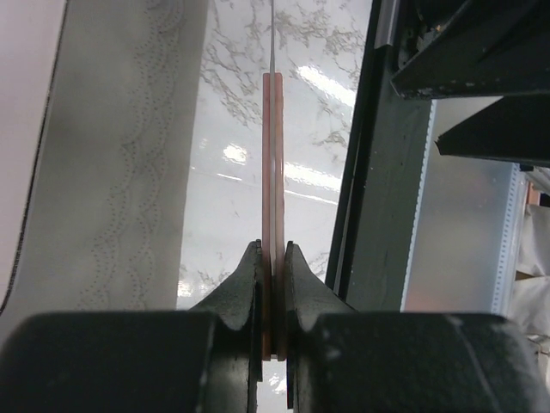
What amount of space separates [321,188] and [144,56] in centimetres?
20.3

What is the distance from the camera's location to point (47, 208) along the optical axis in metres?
0.197

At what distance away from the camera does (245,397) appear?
6.3 centimetres

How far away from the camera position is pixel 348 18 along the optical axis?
35.8 centimetres

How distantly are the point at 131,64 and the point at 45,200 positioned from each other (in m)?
0.101

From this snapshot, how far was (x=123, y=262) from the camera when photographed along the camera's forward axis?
0.226m

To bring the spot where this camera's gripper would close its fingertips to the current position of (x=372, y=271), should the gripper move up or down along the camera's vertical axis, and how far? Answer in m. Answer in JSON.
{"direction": "down", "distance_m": 0.059}

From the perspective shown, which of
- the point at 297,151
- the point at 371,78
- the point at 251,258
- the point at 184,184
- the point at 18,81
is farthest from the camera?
the point at 371,78

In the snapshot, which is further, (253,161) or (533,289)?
(533,289)

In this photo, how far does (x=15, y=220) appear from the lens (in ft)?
0.545

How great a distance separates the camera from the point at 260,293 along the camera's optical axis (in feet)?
0.290

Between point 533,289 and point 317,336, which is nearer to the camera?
point 317,336

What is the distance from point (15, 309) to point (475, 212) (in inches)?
25.17

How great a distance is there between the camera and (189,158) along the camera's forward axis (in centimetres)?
24.5

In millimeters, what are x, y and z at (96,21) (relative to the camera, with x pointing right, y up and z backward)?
(-112, 114, -204)

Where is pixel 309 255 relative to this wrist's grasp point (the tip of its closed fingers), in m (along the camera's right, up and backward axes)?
(0.032, -0.031, -0.199)

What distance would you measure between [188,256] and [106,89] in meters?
0.131

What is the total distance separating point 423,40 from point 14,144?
451 mm

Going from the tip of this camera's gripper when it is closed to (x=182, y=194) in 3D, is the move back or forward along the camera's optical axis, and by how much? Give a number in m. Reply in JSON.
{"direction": "forward", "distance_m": 0.094}

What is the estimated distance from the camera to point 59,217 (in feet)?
0.658

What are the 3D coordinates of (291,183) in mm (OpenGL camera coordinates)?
(11, 23, -325)

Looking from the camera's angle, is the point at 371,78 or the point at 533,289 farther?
the point at 533,289

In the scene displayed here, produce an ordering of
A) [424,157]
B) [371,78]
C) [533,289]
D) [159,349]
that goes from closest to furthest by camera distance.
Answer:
[159,349]
[371,78]
[424,157]
[533,289]

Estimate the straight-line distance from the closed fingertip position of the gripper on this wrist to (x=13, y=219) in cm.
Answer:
13.3

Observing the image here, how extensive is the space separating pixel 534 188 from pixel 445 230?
1.609 ft

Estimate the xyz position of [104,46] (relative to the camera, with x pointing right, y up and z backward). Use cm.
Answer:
(-10.9, 10.1, -20.8)

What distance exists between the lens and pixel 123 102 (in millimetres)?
217
